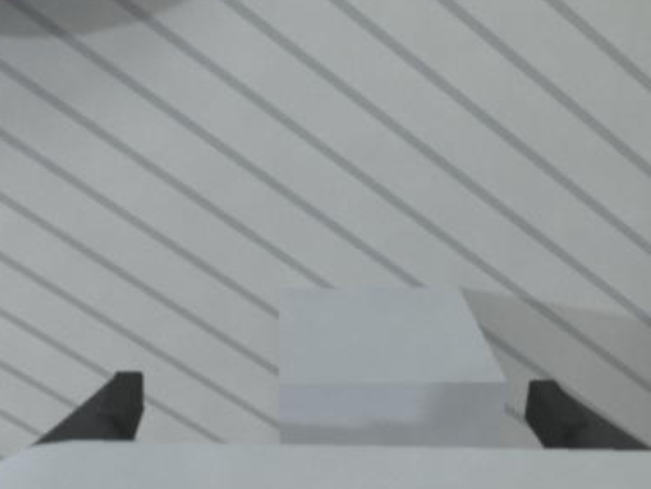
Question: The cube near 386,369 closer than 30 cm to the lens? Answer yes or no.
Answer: yes

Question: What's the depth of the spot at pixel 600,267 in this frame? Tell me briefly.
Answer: 18.6 cm or so.

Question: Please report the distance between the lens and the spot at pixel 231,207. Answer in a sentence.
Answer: Its depth is about 17.5 cm.

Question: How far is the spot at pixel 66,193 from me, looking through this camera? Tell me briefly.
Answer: Depth: 17.1 cm.

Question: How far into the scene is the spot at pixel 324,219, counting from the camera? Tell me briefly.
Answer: Somewhere near 17.7 cm.

